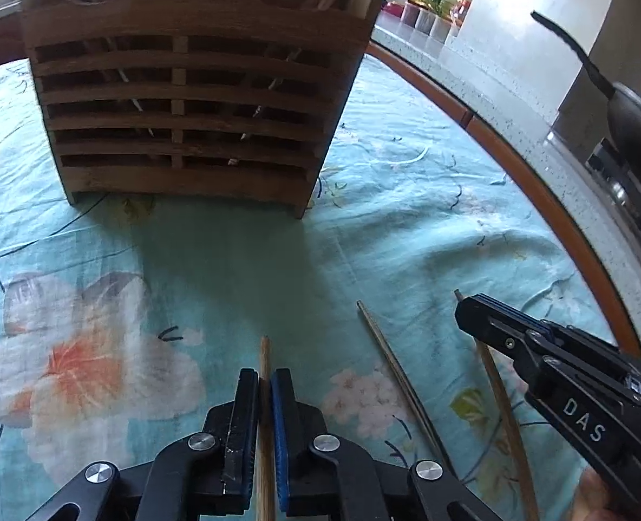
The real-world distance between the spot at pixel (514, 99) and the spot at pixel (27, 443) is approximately 32.1 inches.
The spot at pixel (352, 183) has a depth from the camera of 9.0 inches.
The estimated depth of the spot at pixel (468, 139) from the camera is 15.2 inches.
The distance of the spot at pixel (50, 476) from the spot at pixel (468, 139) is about 19.2 inches.
